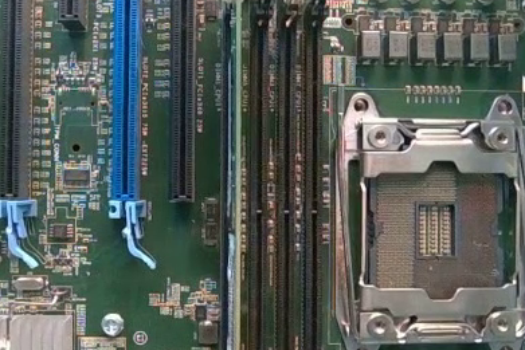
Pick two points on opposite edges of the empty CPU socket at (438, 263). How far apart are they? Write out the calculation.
Real span ~ 8.2 cm
Opposite edges: (438, 122), (438, 341)
Span in the image = 341 - 122 = 219 px
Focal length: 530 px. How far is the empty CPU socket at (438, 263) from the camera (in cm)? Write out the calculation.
Distance = focal length * real span / span in the image = 530 * 8.2 / 219 = 19.8 cm
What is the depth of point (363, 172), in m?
0.196
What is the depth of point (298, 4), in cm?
19.3
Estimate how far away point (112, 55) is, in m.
0.201
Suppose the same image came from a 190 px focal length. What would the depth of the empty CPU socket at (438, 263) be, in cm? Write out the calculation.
Distance = focal length * real span / span in the image = 190 * 8.2 / 219 = 7.1 cm
